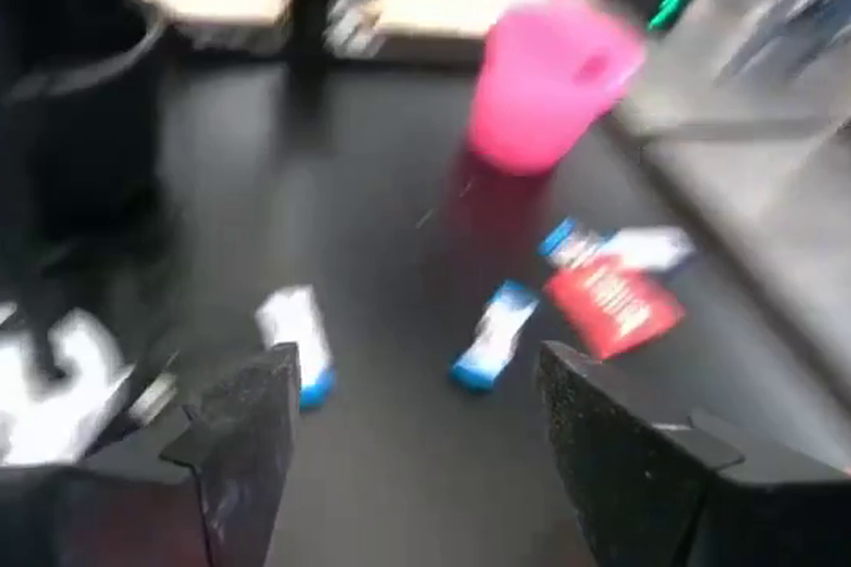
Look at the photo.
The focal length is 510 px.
Moving straight along its axis, the tool tip reaches the level of the red packet at (621, 309) after 30.7 cm.
The lateral offset of the red packet at (621, 309) from the gripper fingertips is 20.3 cm right.
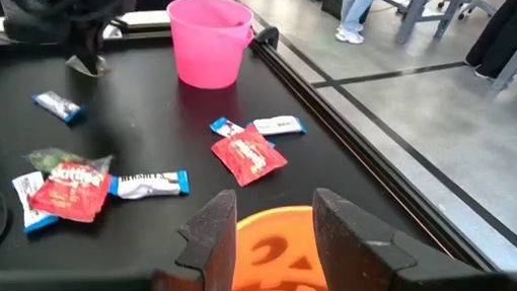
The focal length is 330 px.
Moving straight along its axis, the tool tip reaches the level of the red candy packet at (244, 150) after 33.5 cm.
The lateral offset of the red candy packet at (244, 150) from the gripper fingertips is 0.8 cm left.
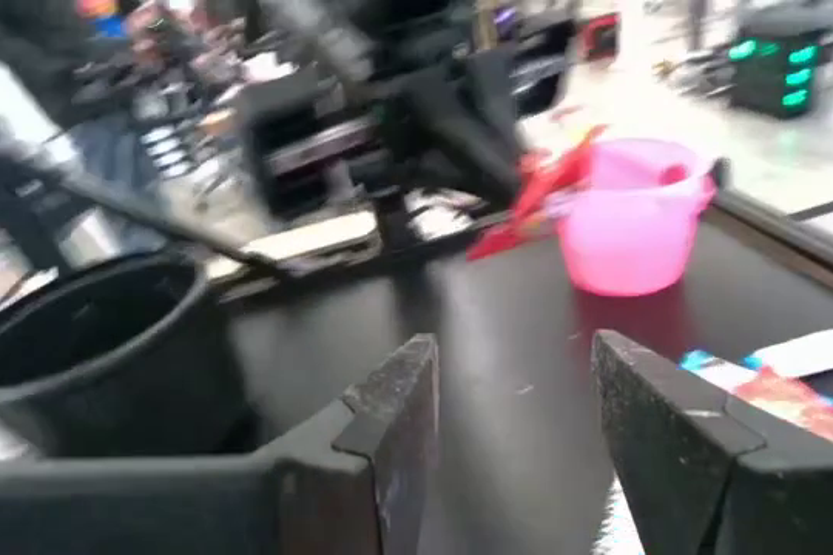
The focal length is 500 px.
Moving straight along its axis, the tool tip reaches the level of the red packet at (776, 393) after 19.7 cm.
The lateral offset of the red packet from the gripper fingertips is 20.4 cm right.
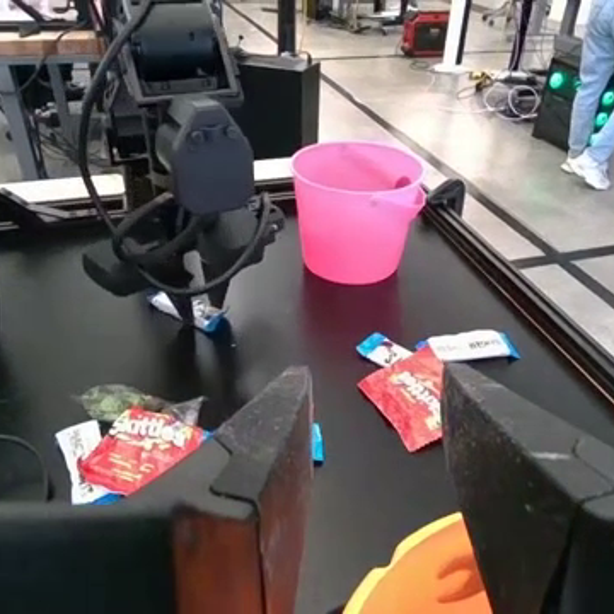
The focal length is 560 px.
Moving straight along its axis, the tool tip reaches the level of the red candy packet at (149, 442) after 23.4 cm.
The lateral offset of the red candy packet at (149, 442) from the gripper fingertips is 13.2 cm left.
